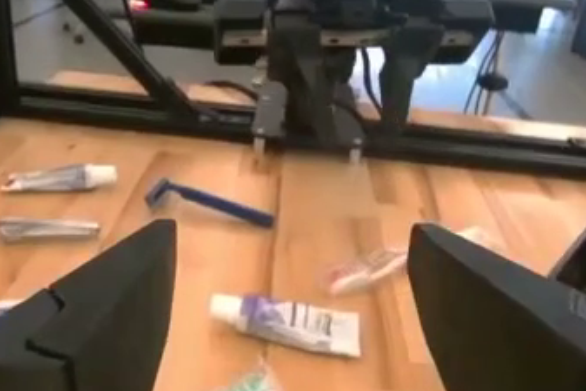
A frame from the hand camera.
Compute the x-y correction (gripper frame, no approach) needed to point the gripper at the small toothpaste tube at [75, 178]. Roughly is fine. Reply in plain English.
It's 172 mm to the left and 155 mm down in the gripper's frame.
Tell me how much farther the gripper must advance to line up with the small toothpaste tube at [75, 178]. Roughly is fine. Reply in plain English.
Still 381 mm.
